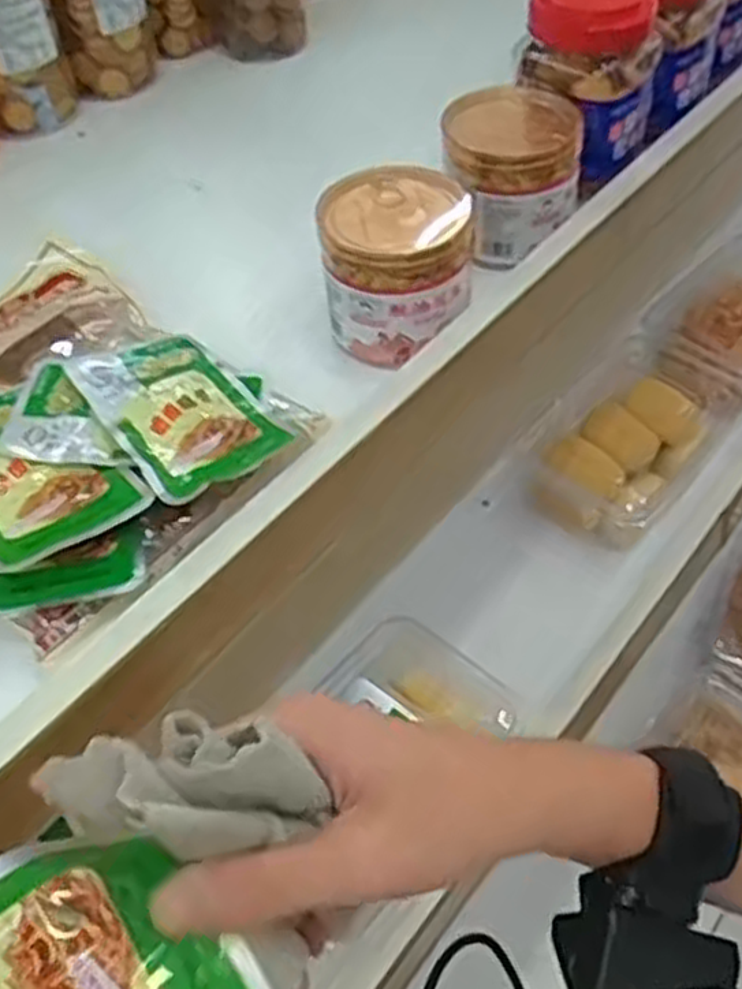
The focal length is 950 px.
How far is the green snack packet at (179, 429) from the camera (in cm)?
56.8
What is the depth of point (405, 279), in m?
0.587
